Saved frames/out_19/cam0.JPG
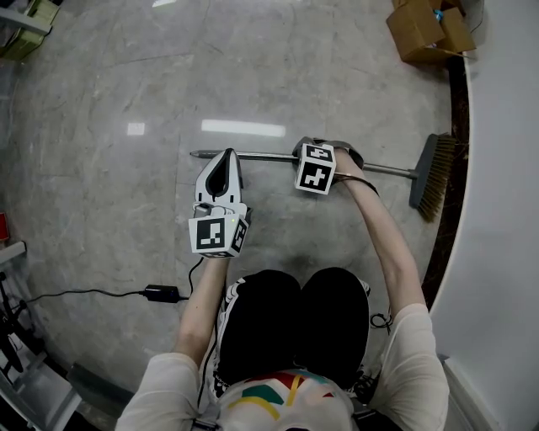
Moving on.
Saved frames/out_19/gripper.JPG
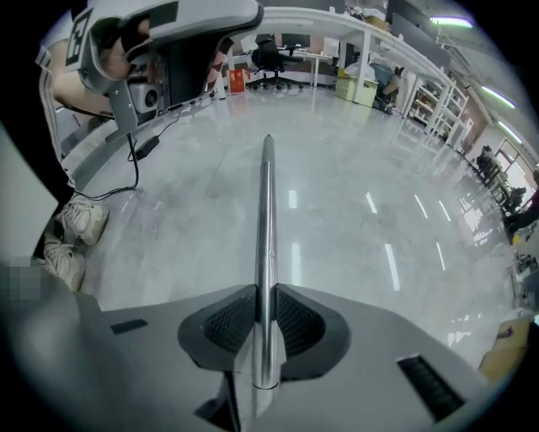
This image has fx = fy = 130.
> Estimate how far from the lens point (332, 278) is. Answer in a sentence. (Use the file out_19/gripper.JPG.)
The estimated depth of point (332, 278) from the camera is 13.6 centimetres.
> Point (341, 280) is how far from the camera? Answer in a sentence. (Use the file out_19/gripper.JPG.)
Relative to the camera, point (341, 280) sits at a depth of 13.4 centimetres.
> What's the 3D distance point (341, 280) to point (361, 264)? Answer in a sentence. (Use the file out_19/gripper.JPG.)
The estimated distance from point (361, 264) to point (341, 280) is 3.8 centimetres.
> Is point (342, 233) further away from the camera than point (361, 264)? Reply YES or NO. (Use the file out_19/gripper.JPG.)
YES
